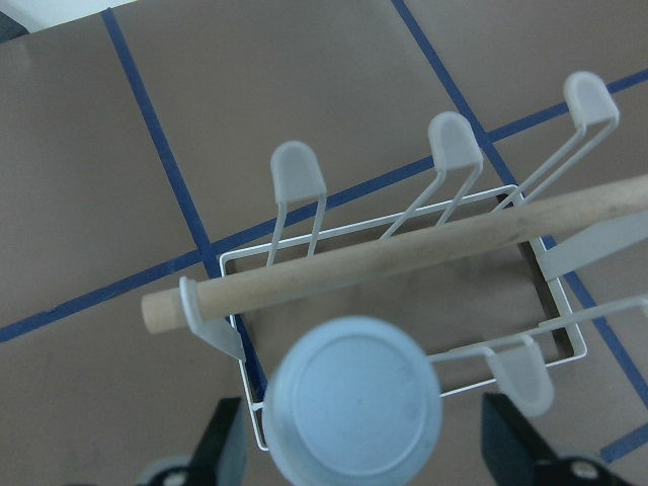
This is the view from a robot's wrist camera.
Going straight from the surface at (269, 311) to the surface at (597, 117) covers 22.6 cm.
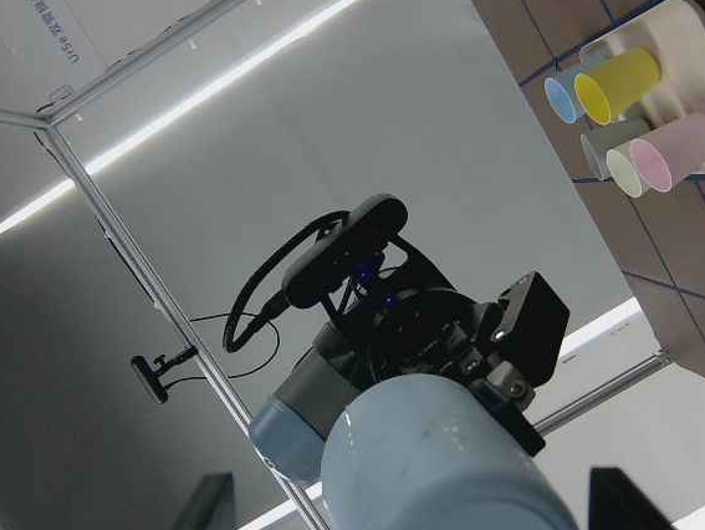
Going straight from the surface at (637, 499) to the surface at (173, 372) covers 140.5 cm.
